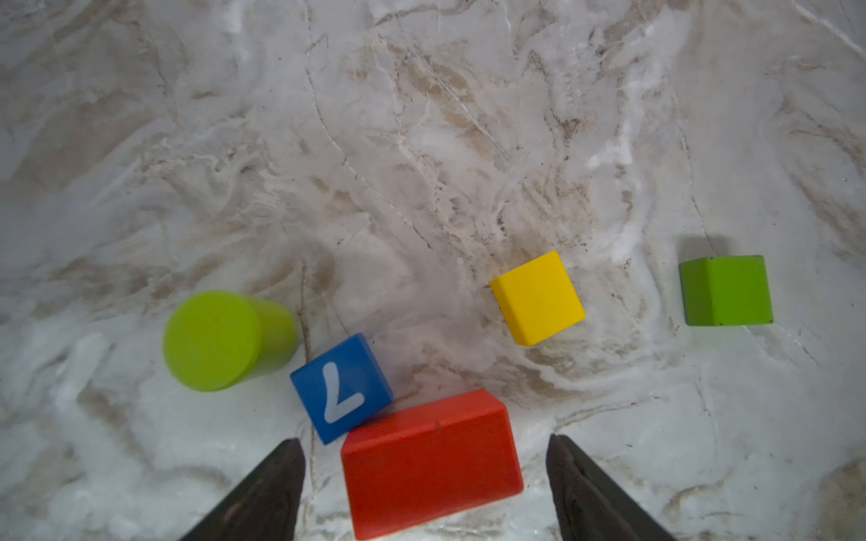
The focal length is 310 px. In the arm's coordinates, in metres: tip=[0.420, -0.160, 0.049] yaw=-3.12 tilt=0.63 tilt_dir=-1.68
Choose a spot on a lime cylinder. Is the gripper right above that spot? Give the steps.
Lime cylinder: at (230, 339)
Where the gripper would land: (421, 444)
Offset right in the picture ≈ -0.062 m
Offset up in the picture ≈ 0.034 m
Picture right, in the arm's axes = (cos(yaw), sin(yaw)) = (cos(-3.12), sin(-3.12)) = (-1.000, -0.022)
Picture up, in the arm's axes = (-sin(yaw), cos(yaw)) = (0.022, -1.000)
Move = offset right × picture right + offset up × picture up = -0.062 × (-1.000, -0.022) + 0.034 × (0.022, -1.000) = (0.063, -0.033) m
Goal = tip + move = (0.420, -0.160) + (0.063, -0.033) = (0.483, -0.193) m
Length of the move = √(0.063² + (-0.033)²) = 0.071 m
Lined up (within 0.02 m)? 0.071 ≥ 0.02, so no
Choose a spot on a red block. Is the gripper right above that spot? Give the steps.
Red block: at (431, 463)
Where the gripper would land: (421, 444)
Offset right in the picture ≈ 0.004 m
Offset up in the picture ≈ -0.006 m
Picture right, in the arm's axes = (cos(yaw), sin(yaw)) = (cos(-3.12), sin(-3.12)) = (-1.000, -0.022)
Picture up, in the arm's axes = (-sin(yaw), cos(yaw)) = (0.022, -1.000)
Move = offset right × picture right + offset up × picture up = 0.004 × (-1.000, -0.022) + (-0.006) × (0.022, -1.000) = (-0.004, 0.006) m
Goal = tip + move = (0.420, -0.160) + (-0.004, 0.006) = (0.416, -0.154) m
Length of the move = √((-0.004)² + 0.006²) = 0.007 m
Lined up (within 0.02 m)? 0.007 < 0.02, so yes
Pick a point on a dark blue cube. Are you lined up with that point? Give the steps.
Dark blue cube: at (344, 389)
Where the gripper would land: (421, 444)
Offset right in the picture ≈ -0.030 m
Offset up in the picture ≈ 0.016 m
Picture right, in the arm's axes = (cos(yaw), sin(yaw)) = (cos(-3.12), sin(-3.12)) = (-1.000, -0.022)
Picture up, in the arm's axes = (-sin(yaw), cos(yaw)) = (0.022, -1.000)
Move = offset right × picture right + offset up × picture up = -0.030 × (-1.000, -0.022) + 0.016 × (0.022, -1.000) = (0.030, -0.015) m
Goal = tip + move = (0.420, -0.160) + (0.030, -0.015) = (0.450, -0.175) m
Length of the move = √(0.030² + (-0.015)²) = 0.034 m
Lined up (within 0.02 m)? 0.034 ≥ 0.02, so no
